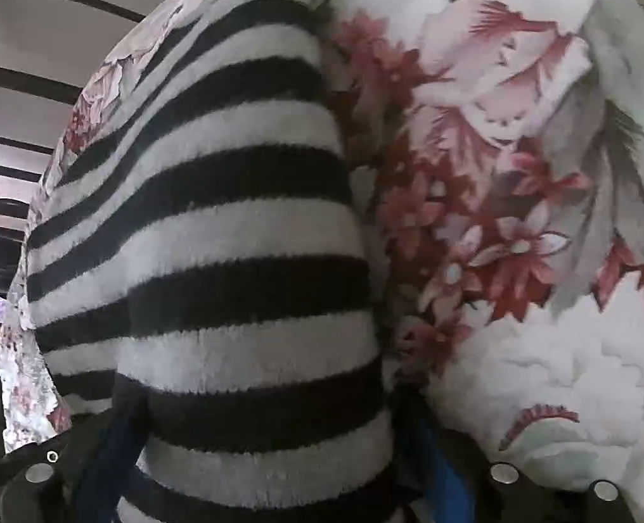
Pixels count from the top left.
**Camera distance of pixel column 166, row 145? [cm] Digits only.**
10.6

**Camera distance of pixel column 445, row 176? [cm] Digits only.**
9.3

**Camera distance of pixel column 278, row 392? [cm] Digits only.**
8.3

**Camera distance of pixel column 419, row 18? [cm] Digits only.**
9.5

